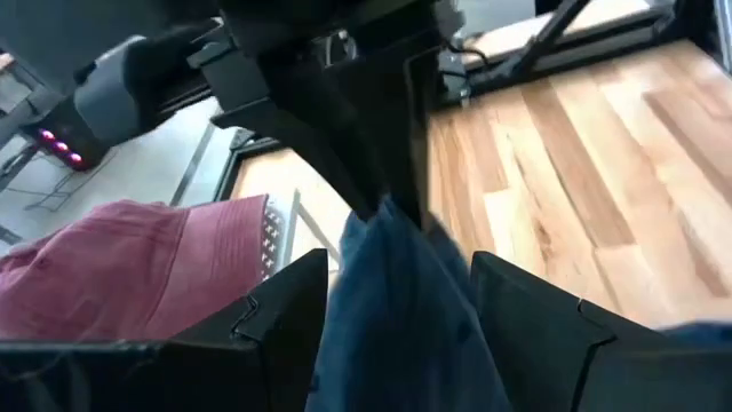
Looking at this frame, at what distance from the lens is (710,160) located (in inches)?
15.67

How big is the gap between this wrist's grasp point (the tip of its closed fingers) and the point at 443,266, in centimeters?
2.7

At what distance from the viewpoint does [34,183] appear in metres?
2.994

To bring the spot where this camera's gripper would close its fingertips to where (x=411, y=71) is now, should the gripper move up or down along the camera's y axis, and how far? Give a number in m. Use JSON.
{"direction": "up", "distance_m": 0.059}

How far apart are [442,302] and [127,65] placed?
5.24 inches

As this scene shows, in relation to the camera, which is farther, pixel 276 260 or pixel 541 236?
pixel 541 236

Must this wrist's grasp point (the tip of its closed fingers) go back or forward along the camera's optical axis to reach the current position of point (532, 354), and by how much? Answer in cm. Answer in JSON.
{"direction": "back", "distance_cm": 3.5}

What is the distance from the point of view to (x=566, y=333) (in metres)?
0.063

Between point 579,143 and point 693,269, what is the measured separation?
0.195 metres

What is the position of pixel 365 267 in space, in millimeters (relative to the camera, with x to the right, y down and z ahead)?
(-1, 19, 120)

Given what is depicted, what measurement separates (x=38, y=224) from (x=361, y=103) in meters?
3.482

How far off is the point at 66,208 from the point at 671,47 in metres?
3.392

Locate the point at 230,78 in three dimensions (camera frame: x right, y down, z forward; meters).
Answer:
(-0.044, -0.042, 0.117)

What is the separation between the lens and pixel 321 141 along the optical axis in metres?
0.123

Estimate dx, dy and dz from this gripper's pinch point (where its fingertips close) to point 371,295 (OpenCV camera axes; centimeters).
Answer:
(-0.9, 0.9, 1.1)

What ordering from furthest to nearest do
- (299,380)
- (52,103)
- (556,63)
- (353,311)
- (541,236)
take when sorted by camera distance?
(52,103)
(556,63)
(541,236)
(353,311)
(299,380)

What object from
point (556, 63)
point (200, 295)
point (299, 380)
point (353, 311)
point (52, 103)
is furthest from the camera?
point (52, 103)

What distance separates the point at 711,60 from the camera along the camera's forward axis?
0.486 meters

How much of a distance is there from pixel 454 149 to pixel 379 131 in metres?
0.444

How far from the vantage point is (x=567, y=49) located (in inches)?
22.64

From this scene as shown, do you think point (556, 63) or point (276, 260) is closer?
point (276, 260)

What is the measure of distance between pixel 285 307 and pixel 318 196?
0.507 metres

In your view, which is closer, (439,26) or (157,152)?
(439,26)

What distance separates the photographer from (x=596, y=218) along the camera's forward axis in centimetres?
40.1

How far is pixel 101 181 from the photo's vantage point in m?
2.765

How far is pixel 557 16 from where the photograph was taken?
512mm

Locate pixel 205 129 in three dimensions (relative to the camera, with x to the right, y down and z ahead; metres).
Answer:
(-1.202, -0.584, 2.719)
